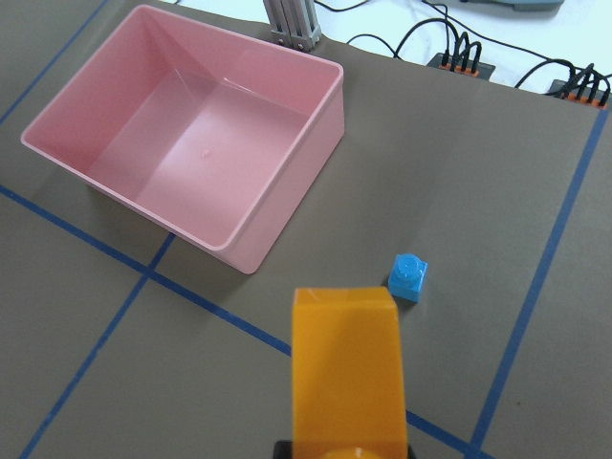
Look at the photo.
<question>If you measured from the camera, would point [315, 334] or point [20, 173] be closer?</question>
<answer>Point [315, 334]</answer>
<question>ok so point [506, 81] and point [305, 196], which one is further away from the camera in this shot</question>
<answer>Point [506, 81]</answer>
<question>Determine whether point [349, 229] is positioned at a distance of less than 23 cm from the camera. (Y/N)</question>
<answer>N</answer>
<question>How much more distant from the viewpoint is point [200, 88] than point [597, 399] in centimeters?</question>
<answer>25.4 cm</answer>
